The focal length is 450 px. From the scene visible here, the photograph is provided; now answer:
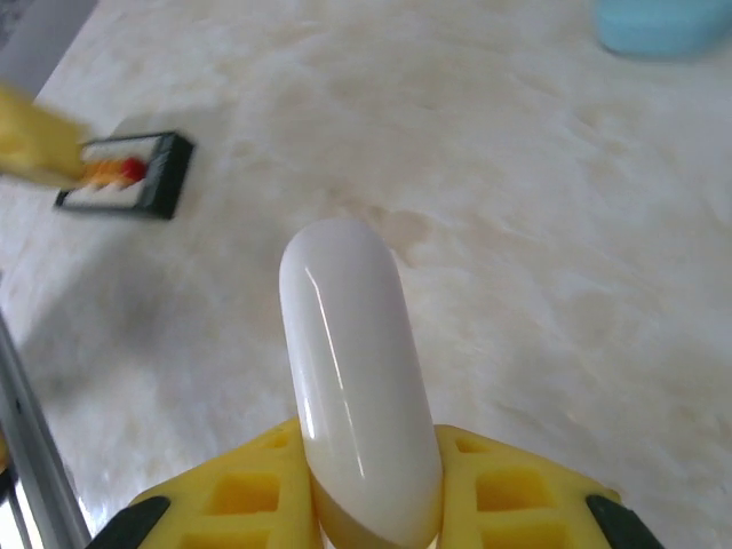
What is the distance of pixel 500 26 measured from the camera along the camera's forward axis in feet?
0.82

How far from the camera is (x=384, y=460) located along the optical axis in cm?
6.5

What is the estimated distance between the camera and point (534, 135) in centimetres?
22.5

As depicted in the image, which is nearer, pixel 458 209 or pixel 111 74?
pixel 458 209

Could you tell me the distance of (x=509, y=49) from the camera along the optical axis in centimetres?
24.5

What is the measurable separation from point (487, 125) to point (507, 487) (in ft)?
0.69

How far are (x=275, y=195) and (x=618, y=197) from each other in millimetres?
201

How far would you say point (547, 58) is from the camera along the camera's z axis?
233mm

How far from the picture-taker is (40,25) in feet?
1.75

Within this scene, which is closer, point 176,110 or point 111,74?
point 176,110

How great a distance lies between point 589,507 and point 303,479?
0.04 meters

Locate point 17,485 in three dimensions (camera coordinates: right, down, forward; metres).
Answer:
(-0.270, 0.160, 0.346)

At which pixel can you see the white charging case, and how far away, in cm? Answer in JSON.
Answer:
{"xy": [357, 379], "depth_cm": 6.9}

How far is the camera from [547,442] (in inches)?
7.36

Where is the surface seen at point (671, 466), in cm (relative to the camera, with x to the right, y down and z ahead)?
(11.4, 7.0, 16.6)

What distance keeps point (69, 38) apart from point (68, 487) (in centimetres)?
53.2

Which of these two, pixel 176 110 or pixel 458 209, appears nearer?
pixel 458 209

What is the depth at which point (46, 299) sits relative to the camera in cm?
39.6
